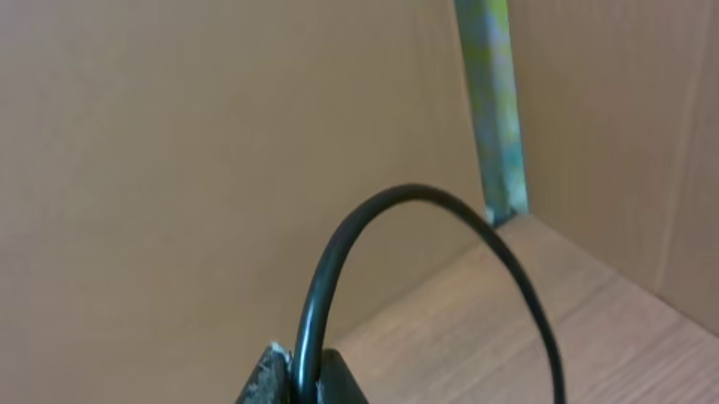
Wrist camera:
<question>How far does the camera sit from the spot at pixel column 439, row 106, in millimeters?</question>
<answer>Looks like 622 millimeters.</answer>
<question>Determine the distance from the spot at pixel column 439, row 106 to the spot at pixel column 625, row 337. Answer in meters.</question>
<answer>Roughly 0.359 meters.</answer>
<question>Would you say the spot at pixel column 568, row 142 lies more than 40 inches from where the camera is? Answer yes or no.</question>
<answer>No</answer>
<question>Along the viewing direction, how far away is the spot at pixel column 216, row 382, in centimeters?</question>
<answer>Roughly 64.7 centimeters from the viewpoint.</answer>
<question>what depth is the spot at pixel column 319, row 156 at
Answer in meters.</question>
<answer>The spot at pixel column 319, row 156 sits about 0.563 meters away.</answer>
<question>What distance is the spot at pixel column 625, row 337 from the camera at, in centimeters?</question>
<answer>Depth: 62.1 centimeters.</answer>
